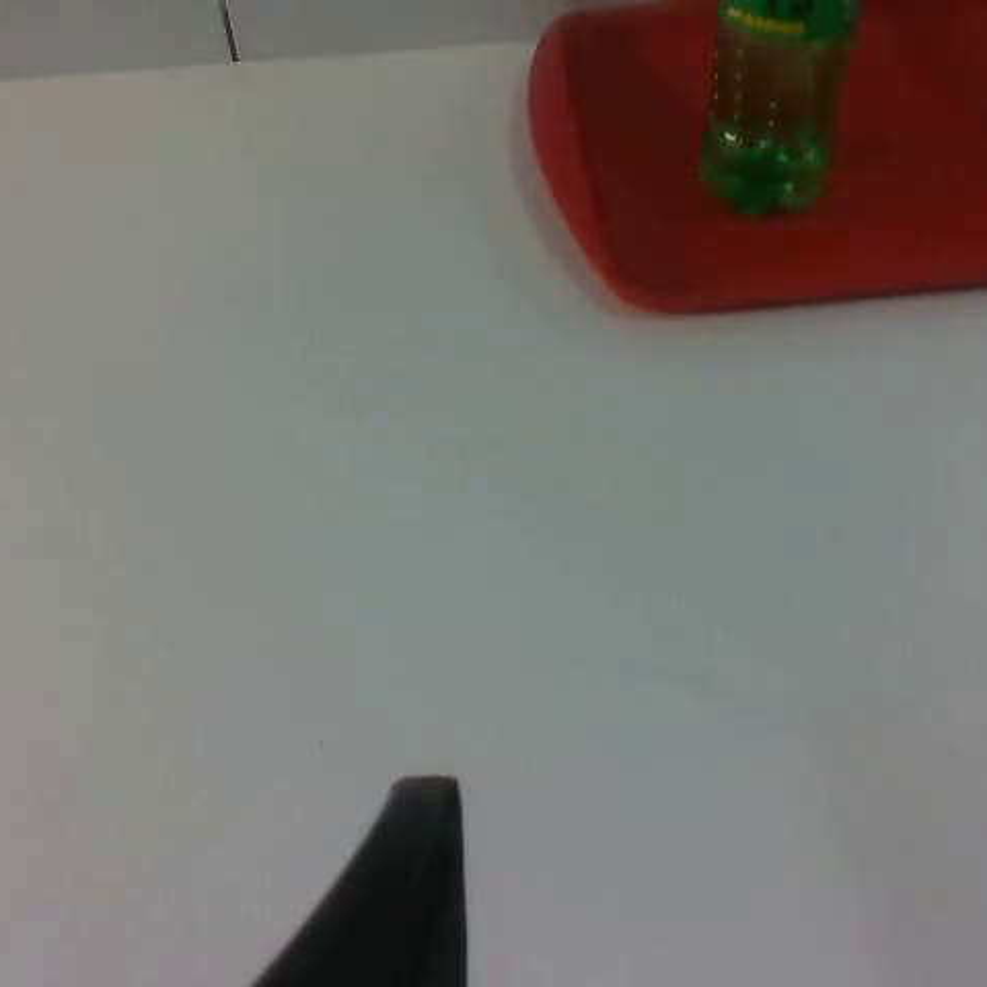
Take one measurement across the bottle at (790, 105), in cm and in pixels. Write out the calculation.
True size ≈ 5.7 cm
Edges: (712, 95), (835, 111)
Size in the image = √((835 - 712)² + (111 - 95)²) = 124 px
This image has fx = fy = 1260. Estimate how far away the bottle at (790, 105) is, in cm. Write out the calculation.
Depth = focal length × true size / size in the image = 1260 × 5.7 / 124 = 57.9 cm
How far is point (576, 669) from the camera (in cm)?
46.2
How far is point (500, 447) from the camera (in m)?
0.533
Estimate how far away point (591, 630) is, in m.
0.473
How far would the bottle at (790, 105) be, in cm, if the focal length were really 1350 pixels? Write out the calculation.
Depth = focal length × true size / size in the image = 1350 × 5.7 / 124 = 62.1 cm
